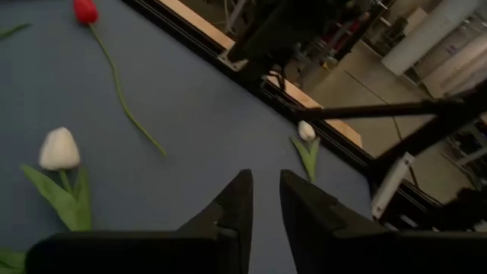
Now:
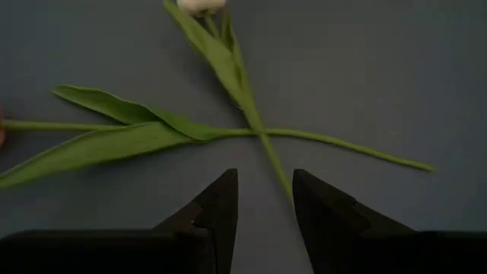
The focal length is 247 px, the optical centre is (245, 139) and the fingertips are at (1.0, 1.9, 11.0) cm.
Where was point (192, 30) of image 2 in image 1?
[44, 186]
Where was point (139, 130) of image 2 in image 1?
out of view
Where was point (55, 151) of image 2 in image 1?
out of view
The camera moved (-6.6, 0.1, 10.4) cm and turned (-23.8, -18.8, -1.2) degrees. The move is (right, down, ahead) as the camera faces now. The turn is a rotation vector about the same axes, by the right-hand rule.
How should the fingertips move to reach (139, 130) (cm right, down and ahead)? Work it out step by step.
In image 1: out of view, so can't triangulate
Estimated depth ≈ 14.1 cm
Right of the camera = (x - centre x) · depth / focal length = (139 - 245) · 14.1 / 247 = -6.1 cm
Down from the camera = (y - centre y) · depth / focal length = (130 - 139) · 14.1 / 247 = -0.5 cm
From the fingertips = (right, down, depth) - fingertips = (-6.1, -0.5, 14.1) - (1.0, 1.9, 11.0) = (-7.1, -2.4, 3.1) cm
If I closed now, would that point be between the fingertips? no
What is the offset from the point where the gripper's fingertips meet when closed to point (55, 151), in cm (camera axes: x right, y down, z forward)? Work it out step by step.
In image 1: out of view, so can't triangulate
Estimated depth ≈ 12.3 cm
Right of the camera = (x - centre x) · depth / focal length = (55 - 245) · 12.3 / 247 = -9.5 cm
Down from the camera = (y - centre y) · depth / focal length = (151 - 139) · 12.3 / 247 = 0.6 cm
From the fingertips = (right, down, depth) - fingertips = (-9.5, 0.6, 12.3) - (1.0, 1.9, 11.0) = (-10.5, -1.3, 1.3) cm
If I closed now, would that point be between the fingertips? no
